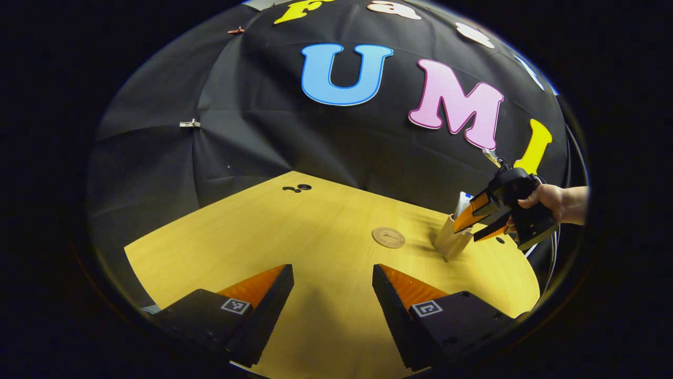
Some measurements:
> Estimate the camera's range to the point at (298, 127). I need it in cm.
around 58.2 centimeters
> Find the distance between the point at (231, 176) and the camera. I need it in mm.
around 646 millimeters
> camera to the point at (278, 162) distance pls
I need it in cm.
around 67.5 centimeters
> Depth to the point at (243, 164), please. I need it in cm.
around 64.7 centimeters
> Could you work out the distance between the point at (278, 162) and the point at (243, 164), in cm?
around 16.2 centimeters
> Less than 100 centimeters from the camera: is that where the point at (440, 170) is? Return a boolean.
true
